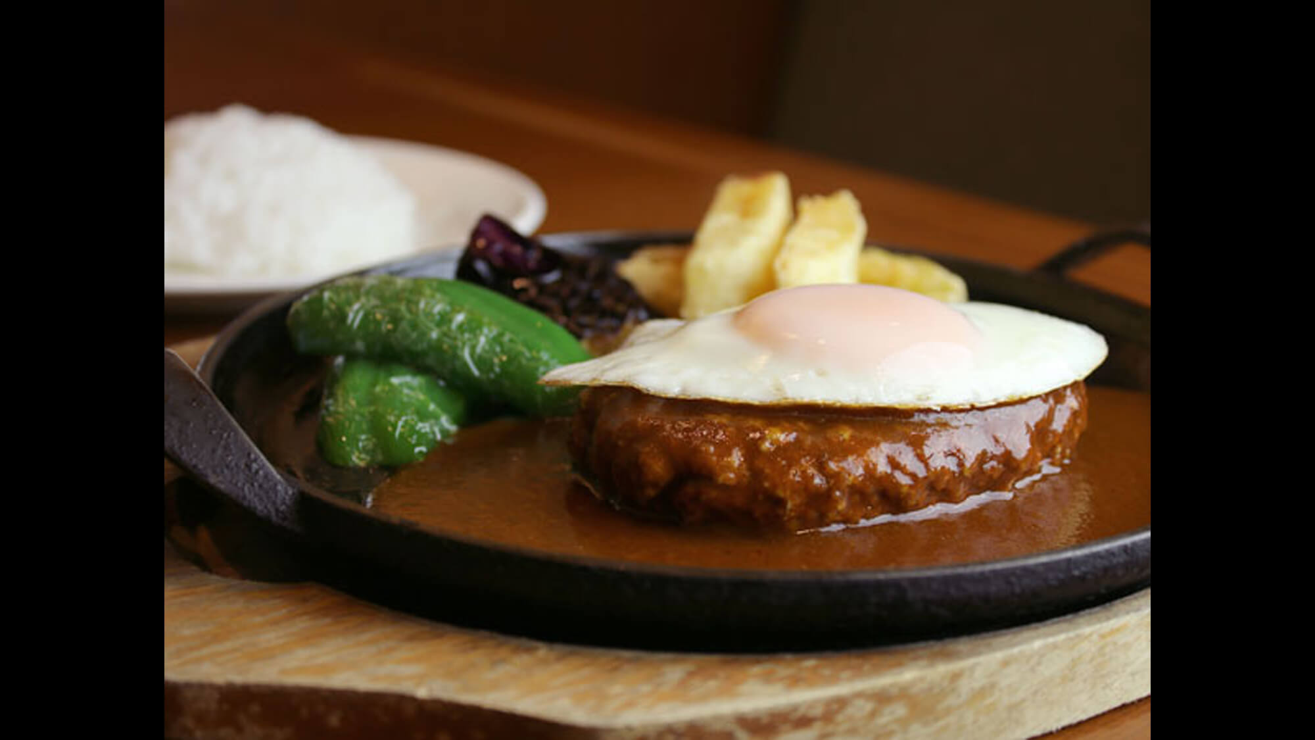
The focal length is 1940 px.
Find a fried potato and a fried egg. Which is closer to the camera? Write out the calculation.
Fried potato: pixel (736, 244), depth ≈ 49.1 cm
Fried egg: pixel (848, 352), depth ≈ 39.1 cm
Compare the depths: 39.1 < 49.1
Closer: fried egg
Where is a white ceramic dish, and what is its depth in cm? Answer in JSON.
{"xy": [435, 216], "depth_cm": 68.0}
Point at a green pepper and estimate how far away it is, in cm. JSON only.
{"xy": [443, 336], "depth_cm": 43.2}
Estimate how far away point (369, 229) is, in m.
0.626
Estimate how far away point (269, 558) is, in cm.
38.4
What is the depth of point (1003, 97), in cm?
100.5
